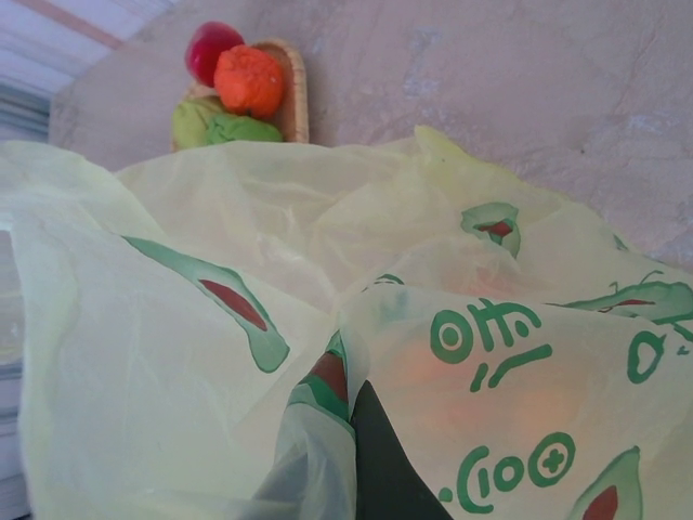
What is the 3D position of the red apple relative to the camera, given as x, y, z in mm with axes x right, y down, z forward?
-115, -192, 373
